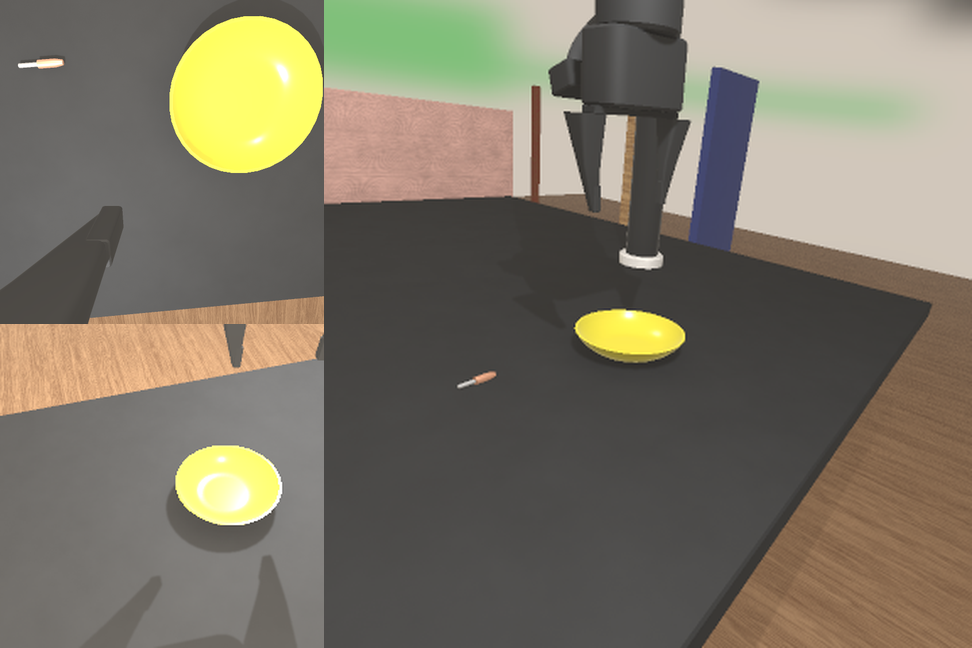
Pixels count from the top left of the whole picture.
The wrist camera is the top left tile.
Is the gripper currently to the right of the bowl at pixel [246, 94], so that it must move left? no
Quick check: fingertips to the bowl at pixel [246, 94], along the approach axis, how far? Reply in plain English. 7.0 inches.
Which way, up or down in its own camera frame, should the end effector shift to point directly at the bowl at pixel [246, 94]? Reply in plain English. Direction: up.
